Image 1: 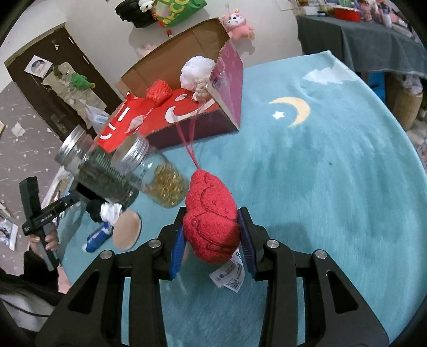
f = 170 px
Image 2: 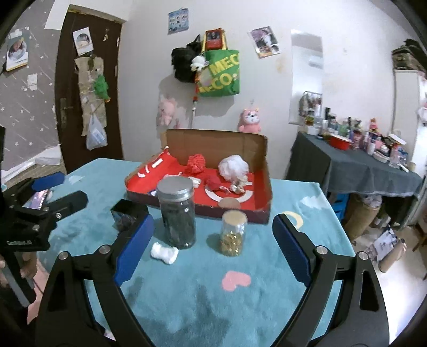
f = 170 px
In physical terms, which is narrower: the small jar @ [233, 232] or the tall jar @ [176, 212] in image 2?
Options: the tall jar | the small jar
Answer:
the small jar
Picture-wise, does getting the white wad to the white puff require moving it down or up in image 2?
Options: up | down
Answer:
up
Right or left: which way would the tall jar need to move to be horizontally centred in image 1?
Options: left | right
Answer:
right
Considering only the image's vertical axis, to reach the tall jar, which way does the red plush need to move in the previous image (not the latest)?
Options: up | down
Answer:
up
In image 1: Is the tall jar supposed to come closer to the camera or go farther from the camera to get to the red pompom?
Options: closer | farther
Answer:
farther
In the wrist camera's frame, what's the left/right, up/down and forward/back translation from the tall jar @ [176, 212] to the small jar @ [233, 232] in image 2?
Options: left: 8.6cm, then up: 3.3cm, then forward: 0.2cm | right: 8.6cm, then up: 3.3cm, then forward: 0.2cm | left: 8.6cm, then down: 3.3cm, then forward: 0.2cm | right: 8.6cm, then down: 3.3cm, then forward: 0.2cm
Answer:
right: 8.6cm, then down: 3.3cm, then forward: 0.2cm
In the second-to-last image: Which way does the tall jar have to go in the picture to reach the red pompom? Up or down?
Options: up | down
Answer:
up
